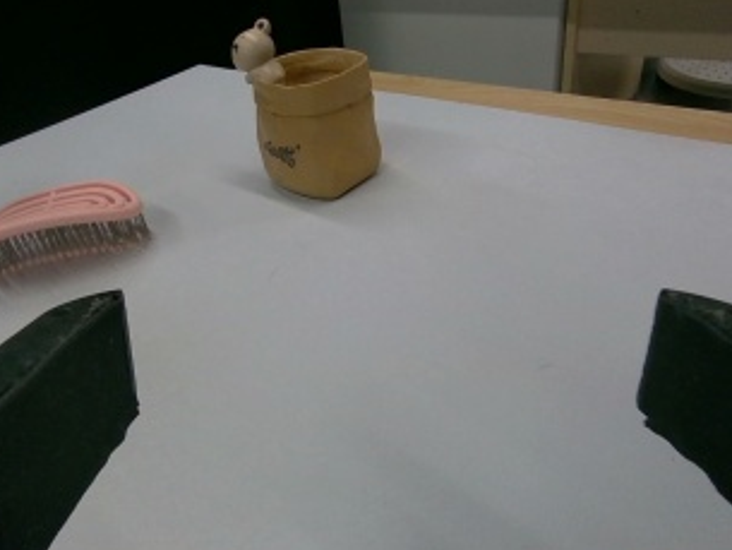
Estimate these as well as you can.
**Point (330, 303) is how far from the tan pouch cup at (318, 121)? A rough figure will do. Write 'none' for anything that's not in the picture.**
12 centimeters

**What's the camera's distance to point (646, 301)? A rough figure will do.**
23 centimeters

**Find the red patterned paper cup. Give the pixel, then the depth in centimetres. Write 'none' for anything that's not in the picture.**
none

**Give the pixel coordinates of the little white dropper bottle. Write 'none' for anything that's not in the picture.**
none

